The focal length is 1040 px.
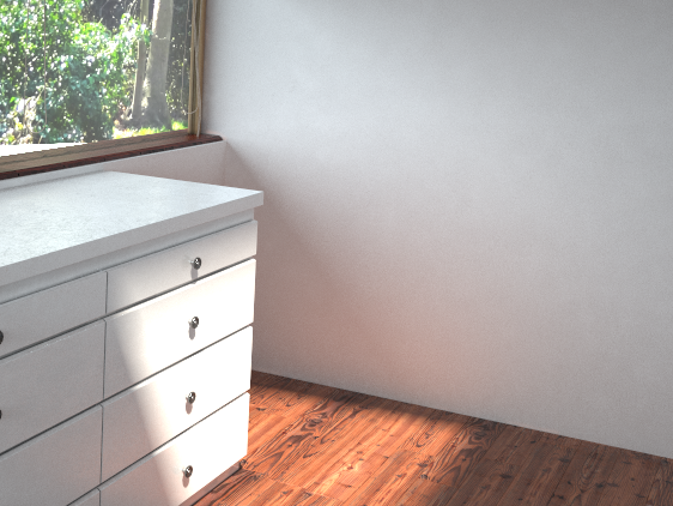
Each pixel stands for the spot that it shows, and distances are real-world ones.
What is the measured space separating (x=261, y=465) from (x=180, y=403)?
0.59 metres

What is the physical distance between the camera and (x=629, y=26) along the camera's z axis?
11.2 ft

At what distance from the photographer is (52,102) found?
3.32 m

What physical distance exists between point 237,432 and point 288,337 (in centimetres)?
93

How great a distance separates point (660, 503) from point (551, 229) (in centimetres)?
94

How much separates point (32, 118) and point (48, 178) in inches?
8.7

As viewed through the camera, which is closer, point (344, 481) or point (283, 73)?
point (344, 481)

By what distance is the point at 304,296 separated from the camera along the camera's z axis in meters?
4.10

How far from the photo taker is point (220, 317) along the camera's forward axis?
306cm

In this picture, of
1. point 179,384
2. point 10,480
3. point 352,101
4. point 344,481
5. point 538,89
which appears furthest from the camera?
point 352,101

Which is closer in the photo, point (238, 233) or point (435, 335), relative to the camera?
point (238, 233)

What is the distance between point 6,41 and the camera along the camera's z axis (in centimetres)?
308

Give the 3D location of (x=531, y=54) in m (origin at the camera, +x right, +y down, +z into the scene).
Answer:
(0.68, -0.69, 3.56)

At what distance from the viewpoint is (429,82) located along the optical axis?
3730mm

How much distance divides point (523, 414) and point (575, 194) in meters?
0.82

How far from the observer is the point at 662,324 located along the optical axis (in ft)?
11.7

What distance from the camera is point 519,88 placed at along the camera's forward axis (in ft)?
11.8

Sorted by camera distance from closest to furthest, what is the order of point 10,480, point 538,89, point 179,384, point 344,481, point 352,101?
point 10,480 → point 179,384 → point 344,481 → point 538,89 → point 352,101

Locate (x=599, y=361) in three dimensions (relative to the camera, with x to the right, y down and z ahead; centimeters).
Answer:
(91, 37, 368)

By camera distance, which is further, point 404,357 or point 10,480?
point 404,357

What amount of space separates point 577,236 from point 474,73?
67 centimetres

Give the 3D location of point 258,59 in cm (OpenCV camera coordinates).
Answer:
(-30, -75, 400)

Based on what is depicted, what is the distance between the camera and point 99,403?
2603 mm
